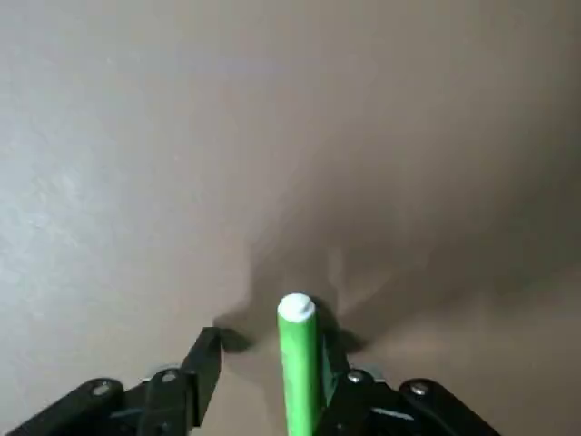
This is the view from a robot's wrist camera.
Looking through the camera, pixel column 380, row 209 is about 135 mm away.
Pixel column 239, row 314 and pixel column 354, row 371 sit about 61 mm from each other.
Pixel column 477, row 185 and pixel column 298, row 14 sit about 88 mm from each other.
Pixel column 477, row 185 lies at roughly 131 mm from the camera.
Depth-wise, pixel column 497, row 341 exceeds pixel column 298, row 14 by 42 mm.
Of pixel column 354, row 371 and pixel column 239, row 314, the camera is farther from pixel column 239, row 314.
